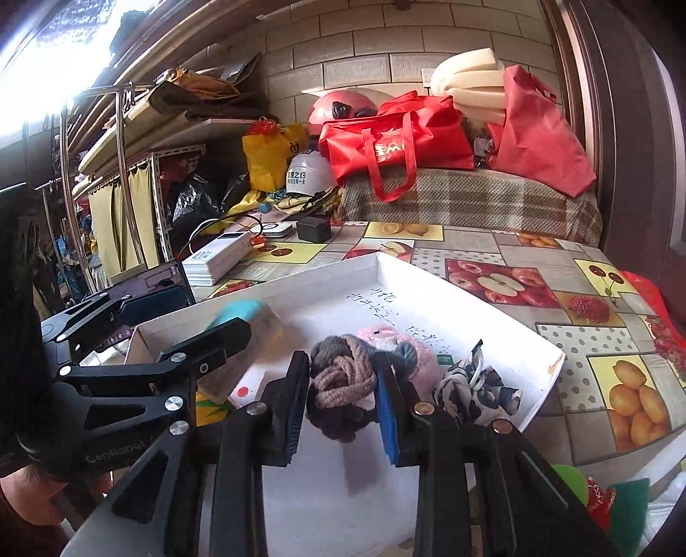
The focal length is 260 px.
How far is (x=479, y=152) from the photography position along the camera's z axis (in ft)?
2.12

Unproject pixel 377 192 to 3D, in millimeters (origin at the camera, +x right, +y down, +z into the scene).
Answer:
(97, -254, 644)

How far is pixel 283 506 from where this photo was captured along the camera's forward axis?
11.1 cm

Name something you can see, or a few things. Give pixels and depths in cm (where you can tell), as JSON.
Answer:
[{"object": "tray", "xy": [552, 373]}, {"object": "black-and-white scrunchie", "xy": [472, 385], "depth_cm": 14.2}, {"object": "grey-pink rope knot", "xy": [343, 375]}, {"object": "pink plush", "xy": [422, 355], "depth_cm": 16.4}]

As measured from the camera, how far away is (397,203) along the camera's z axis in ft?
2.15

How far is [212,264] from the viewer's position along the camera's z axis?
378 millimetres

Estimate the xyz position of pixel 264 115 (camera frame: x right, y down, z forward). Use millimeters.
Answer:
(-322, -750, 916)

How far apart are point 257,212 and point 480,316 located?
83.8 cm

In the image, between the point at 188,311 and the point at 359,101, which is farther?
the point at 359,101

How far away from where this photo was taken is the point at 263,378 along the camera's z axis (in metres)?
0.21

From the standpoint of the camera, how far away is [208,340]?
113 millimetres

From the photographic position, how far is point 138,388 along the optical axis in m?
0.08

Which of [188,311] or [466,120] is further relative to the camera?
[466,120]

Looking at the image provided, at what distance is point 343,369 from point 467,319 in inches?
6.48

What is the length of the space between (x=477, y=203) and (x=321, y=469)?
0.65 metres

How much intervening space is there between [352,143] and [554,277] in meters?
0.57

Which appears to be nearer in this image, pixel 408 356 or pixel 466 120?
pixel 408 356

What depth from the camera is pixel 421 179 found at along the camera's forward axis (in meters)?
0.60
